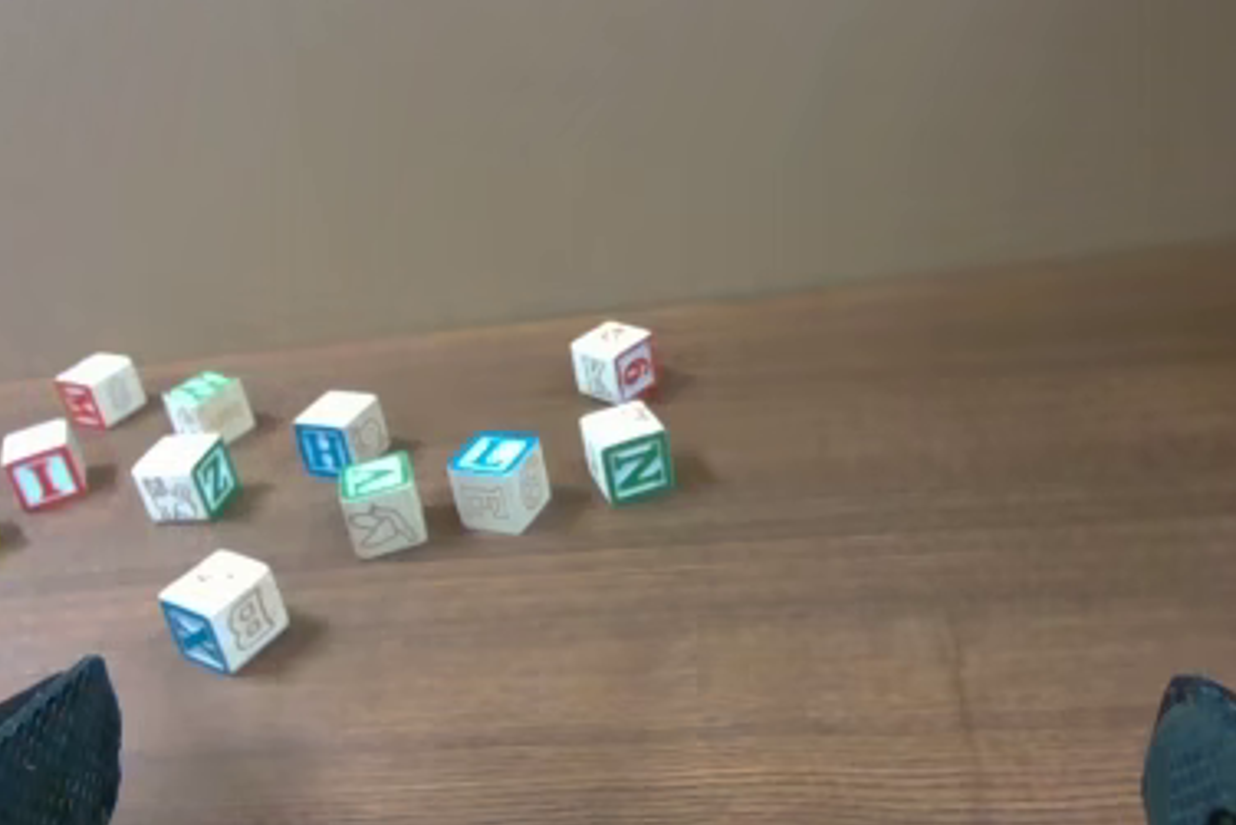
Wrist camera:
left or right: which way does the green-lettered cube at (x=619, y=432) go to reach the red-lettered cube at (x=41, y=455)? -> Left
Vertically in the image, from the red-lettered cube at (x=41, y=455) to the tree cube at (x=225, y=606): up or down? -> Down
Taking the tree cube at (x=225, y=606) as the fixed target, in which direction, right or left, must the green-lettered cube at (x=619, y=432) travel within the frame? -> Left
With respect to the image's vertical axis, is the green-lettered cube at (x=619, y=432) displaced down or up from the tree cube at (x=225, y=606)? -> Up
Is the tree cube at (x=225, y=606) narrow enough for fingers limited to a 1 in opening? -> Nope
